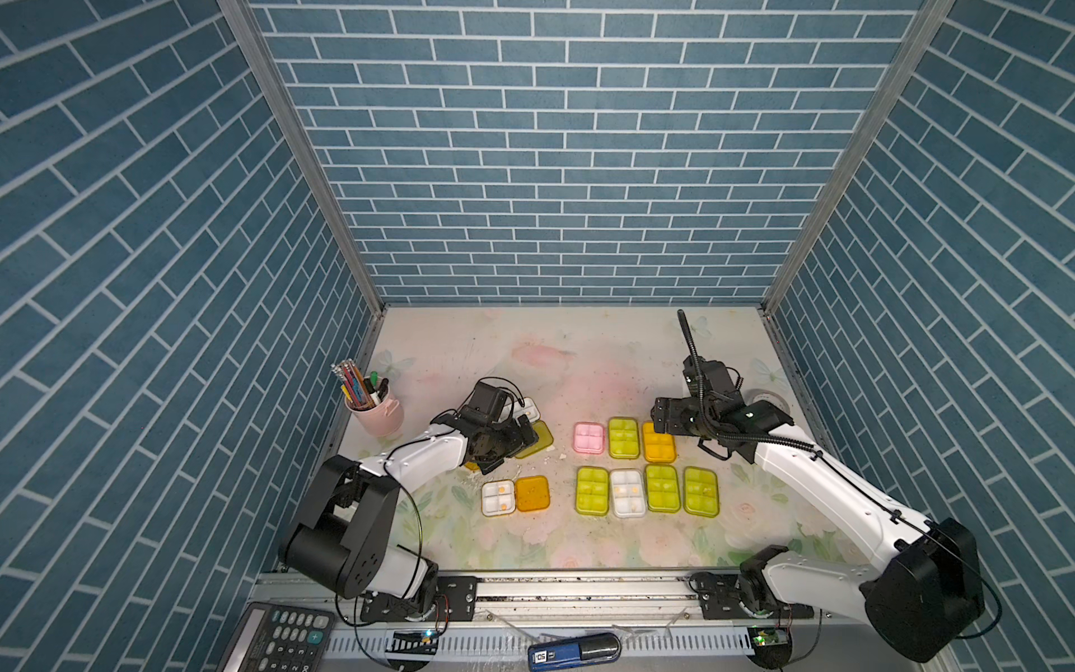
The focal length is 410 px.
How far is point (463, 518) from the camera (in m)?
0.85
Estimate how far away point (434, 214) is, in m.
1.03
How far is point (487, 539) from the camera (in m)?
0.83
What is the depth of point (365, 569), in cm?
44.9
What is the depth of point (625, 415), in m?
1.01
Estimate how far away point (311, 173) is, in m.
0.92
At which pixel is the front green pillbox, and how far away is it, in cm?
(592, 482), 88.2 cm
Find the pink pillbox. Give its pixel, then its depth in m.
(587, 438), 0.949 m
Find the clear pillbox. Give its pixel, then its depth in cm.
(627, 486), 88.0 cm
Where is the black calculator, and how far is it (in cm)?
(264, 627), 70.2 cm
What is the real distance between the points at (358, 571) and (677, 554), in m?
0.60
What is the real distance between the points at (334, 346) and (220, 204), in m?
0.42
